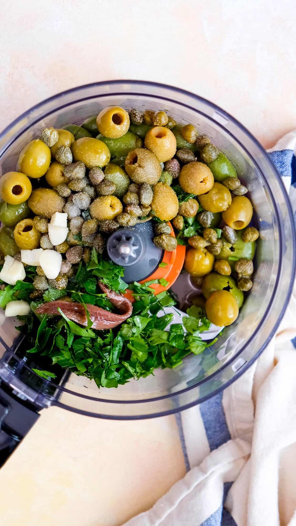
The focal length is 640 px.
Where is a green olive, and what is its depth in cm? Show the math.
Location: (221, 285)
Endpoints: (203, 279), (242, 294)
Span in the image = √((242 - 203)² + (294 - 279)²) = 42 px
True span ≈ 2.4 cm
Depth = focal length × true span / span in the image = 640 × 2.4 / 42 = 36.6 cm
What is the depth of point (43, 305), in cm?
34.2
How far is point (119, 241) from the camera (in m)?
0.328
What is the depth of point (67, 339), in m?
0.340
